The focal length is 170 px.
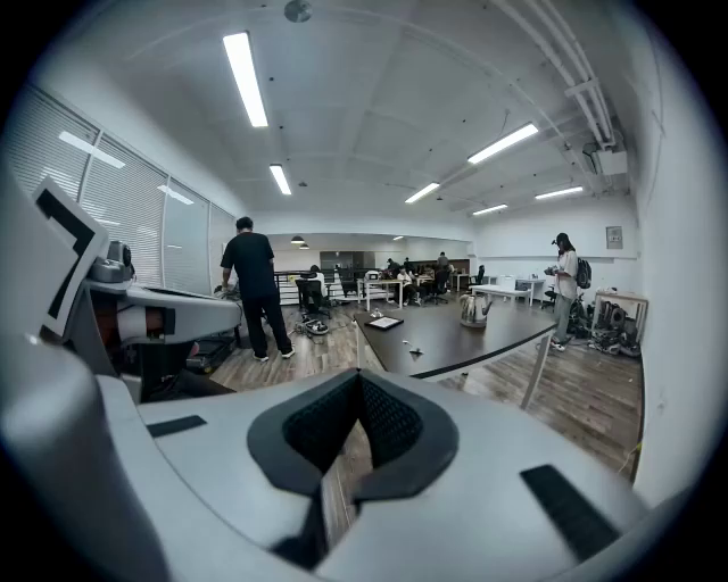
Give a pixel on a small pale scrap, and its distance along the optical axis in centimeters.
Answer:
(405, 342), 75.4 centimeters

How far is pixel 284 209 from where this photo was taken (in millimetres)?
4450

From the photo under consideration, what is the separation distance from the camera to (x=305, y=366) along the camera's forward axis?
72.01 inches

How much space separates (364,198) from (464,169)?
9.504ft

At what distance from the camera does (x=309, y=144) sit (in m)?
2.930

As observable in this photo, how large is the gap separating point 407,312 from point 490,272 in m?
6.129

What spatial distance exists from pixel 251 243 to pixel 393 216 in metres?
4.562

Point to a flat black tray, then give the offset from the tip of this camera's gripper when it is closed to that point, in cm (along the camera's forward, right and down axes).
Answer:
[383,323], offset (89.6, 13.9, 16.3)

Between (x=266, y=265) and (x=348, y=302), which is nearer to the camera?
(x=266, y=265)

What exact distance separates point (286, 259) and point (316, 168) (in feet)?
10.959

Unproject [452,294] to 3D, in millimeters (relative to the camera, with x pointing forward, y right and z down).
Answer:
(5918, 3342, 289)

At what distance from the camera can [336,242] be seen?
6219 mm

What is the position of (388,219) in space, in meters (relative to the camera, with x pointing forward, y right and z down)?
(5.248, 0.856, -2.151)

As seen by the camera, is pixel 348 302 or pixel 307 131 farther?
pixel 348 302

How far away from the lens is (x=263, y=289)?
1.829 metres

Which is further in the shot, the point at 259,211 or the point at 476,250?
the point at 476,250

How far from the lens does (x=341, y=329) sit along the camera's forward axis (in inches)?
119.26

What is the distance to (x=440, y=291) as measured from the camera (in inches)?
184.90

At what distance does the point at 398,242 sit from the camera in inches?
265.15
